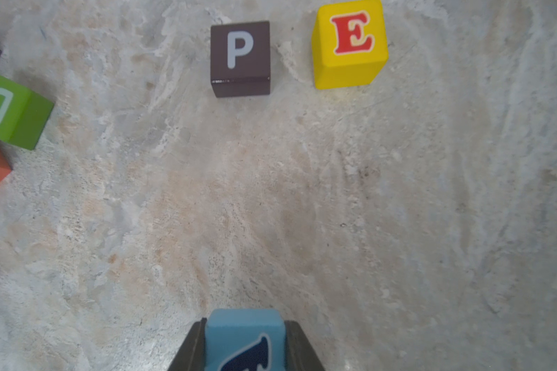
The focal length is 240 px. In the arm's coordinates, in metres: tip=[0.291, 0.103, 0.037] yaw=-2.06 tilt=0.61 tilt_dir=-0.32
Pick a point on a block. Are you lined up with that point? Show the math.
Block: pixel (247, 368)
Spot straight below the gripper: (247, 332)
Offset right in the image ≈ 0.001 m
Offset up in the image ≈ -0.006 m
Image right, in the arm's axes = (cos(yaw), sin(yaw)) = (cos(-2.06), sin(-2.06)) = (-0.470, -0.883)
Image up, in the arm's axes = (-sin(yaw), cos(yaw)) = (0.883, -0.470)
Move = offset right · image right + offset up · image up = 0.001 · (-0.470, -0.883) + (-0.006) · (0.883, -0.470) = (-0.006, 0.002) m
New position = tip + move = (0.291, 0.103) + (-0.006, 0.002) = (0.285, 0.105) m
Length of the move = √((-0.006)² + 0.002²) = 0.006 m
Lined up (within 0.02 m)? 0.006 < 0.02, so yes
